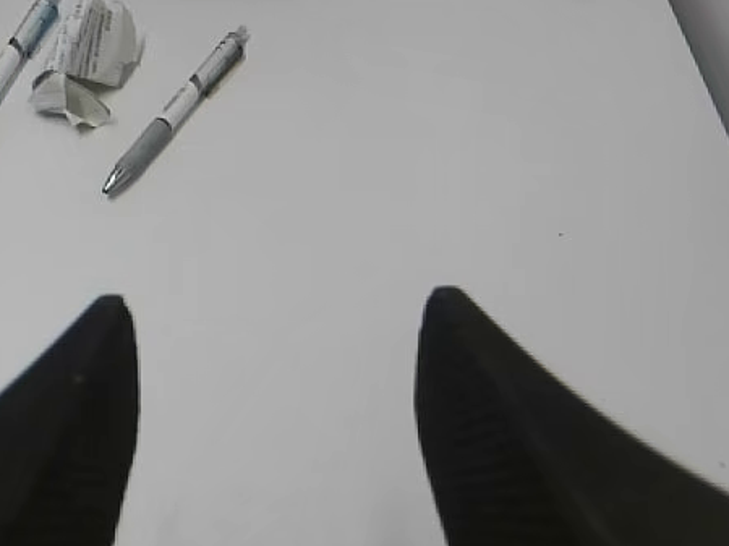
### left or right for the blue-grey pen at (44,13)
Left.

### Tool tip moves 9.8 inches along its heading. Still short of the blue-grey pen at (44,13) afterwards? (yes/no)
Yes.

